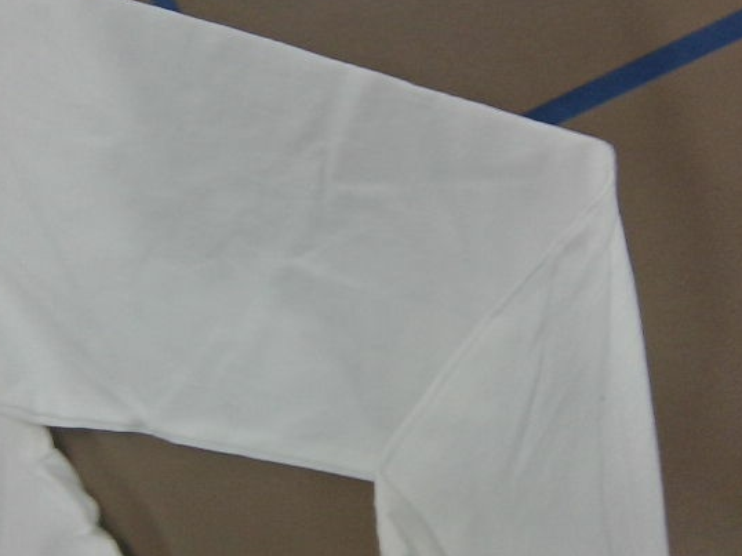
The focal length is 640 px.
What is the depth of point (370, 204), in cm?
26.9
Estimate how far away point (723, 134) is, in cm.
24.3
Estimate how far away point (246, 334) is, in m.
0.287
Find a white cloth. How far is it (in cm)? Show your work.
Location: (189, 231)
Edge pixels: (226, 450), (343, 64)
Size in the image = √((343 - 226)² + (450 - 64)²) = 403 px
Real size ≈ 18.0 cm
Depth = focal length × real size / size in the image = 640 × 18.0 / 403 = 28.6 cm
